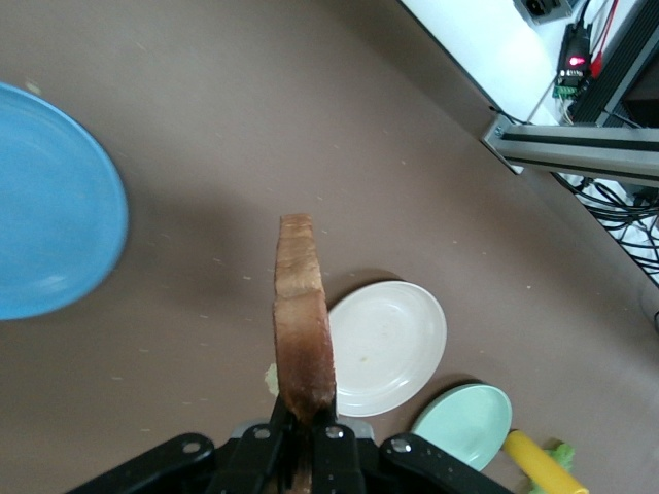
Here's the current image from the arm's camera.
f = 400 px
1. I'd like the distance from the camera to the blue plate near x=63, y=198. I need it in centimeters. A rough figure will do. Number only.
35
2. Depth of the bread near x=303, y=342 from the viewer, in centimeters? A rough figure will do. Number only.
14
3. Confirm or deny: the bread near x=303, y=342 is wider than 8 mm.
yes
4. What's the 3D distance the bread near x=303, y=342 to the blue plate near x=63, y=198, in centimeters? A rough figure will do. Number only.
33
